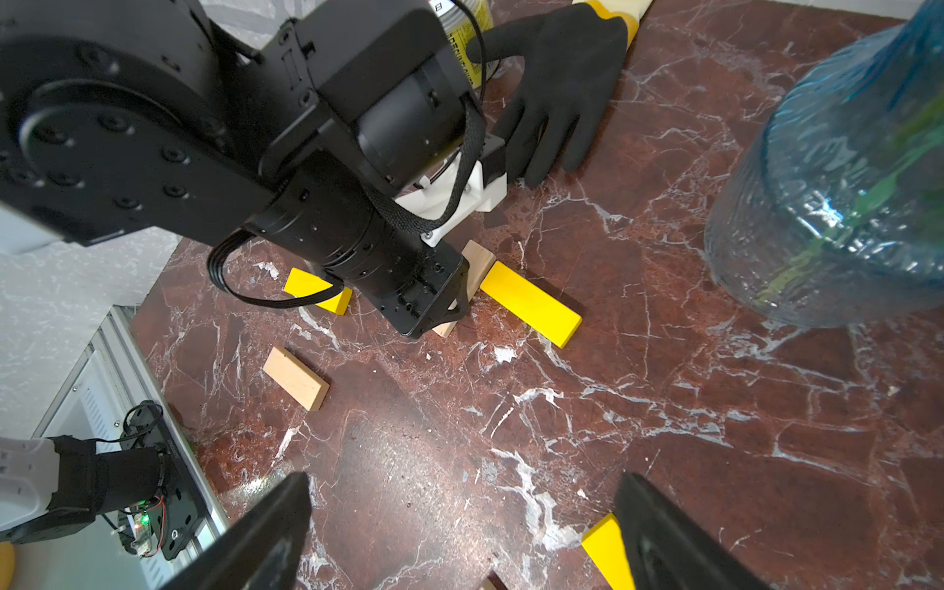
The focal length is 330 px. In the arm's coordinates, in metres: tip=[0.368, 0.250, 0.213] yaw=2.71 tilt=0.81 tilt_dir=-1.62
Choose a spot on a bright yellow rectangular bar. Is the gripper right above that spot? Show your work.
Bright yellow rectangular bar: at (604, 547)
Going straight down, the gripper lands at: (553, 427)
Error right in the picture: about 0.033 m
Error up in the picture: about -0.074 m
Picture right, in the arm's axes = (cos(yaw), sin(yaw)) = (cos(2.71), sin(2.71)) = (-0.908, 0.418)
Picture up, in the arm's axes = (-sin(yaw), cos(yaw)) = (-0.418, -0.908)
Move = error right * picture right + error up * picture up = 0.033 * (-0.908, 0.418) + (-0.074) * (-0.418, -0.908) = (0.001, 0.081) m
Target = tip + move = (0.368, 0.250) + (0.001, 0.081) = (0.369, 0.331) m
Distance to move = sqrt(0.001^2 + 0.081^2) = 0.081 m
Lined up (within 0.02 m)? 0.081 >= 0.02, so no
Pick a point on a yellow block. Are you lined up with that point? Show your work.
Yellow block: at (545, 314)
Going straight down, the gripper lands at: (553, 427)
Error right in the picture: about 0.002 m
Error up in the picture: about 0.087 m
Picture right, in the arm's axes = (cos(yaw), sin(yaw)) = (cos(2.71), sin(2.71)) = (-0.908, 0.418)
Picture up, in the arm's axes = (-sin(yaw), cos(yaw)) = (-0.418, -0.908)
Move = error right * picture right + error up * picture up = 0.002 * (-0.908, 0.418) + 0.087 * (-0.418, -0.908) = (-0.038, -0.078) m
Target = tip + move = (0.368, 0.250) + (-0.038, -0.078) = (0.330, 0.172) m
Distance to move = sqrt((-0.038)^2 + (-0.078)^2) = 0.087 m
Lined up (within 0.02 m)? 0.087 >= 0.02, so no
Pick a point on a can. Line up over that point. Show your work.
Can: at (460, 33)
Going straight down, the gripper lands at: (553, 427)
Error right in the picture: about -0.058 m
Error up in the picture: about 0.343 m
Picture right, in the arm's axes = (cos(yaw), sin(yaw)) = (cos(2.71), sin(2.71)) = (-0.908, 0.418)
Picture up, in the arm's axes = (-sin(yaw), cos(yaw)) = (-0.418, -0.908)
Move = error right * picture right + error up * picture up = -0.058 * (-0.908, 0.418) + 0.343 * (-0.418, -0.908) = (-0.091, -0.336) m
Target = tip + move = (0.368, 0.250) + (-0.091, -0.336) = (0.277, -0.086) m
Distance to move = sqrt((-0.091)^2 + (-0.336)^2) = 0.348 m
Already lined up (within 0.02 m)? 0.348 >= 0.02, so no
